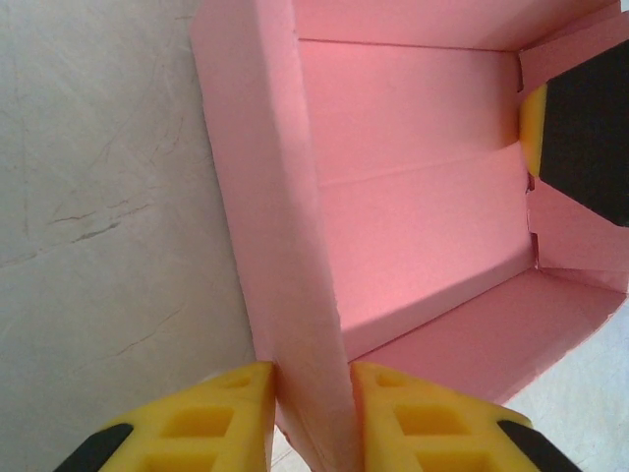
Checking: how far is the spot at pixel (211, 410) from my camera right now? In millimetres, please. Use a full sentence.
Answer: The spot at pixel (211, 410) is at a depth of 70 millimetres.
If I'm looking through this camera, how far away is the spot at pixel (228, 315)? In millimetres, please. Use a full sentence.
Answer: From the viewpoint of this photo, the spot at pixel (228, 315) is 102 millimetres away.
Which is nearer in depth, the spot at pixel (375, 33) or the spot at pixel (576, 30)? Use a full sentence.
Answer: In this photo, of the spot at pixel (375, 33) and the spot at pixel (576, 30), the one closer to the camera is the spot at pixel (375, 33).
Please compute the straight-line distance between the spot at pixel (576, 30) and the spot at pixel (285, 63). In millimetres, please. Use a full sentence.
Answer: The Euclidean distance from the spot at pixel (576, 30) to the spot at pixel (285, 63) measures 147 millimetres.
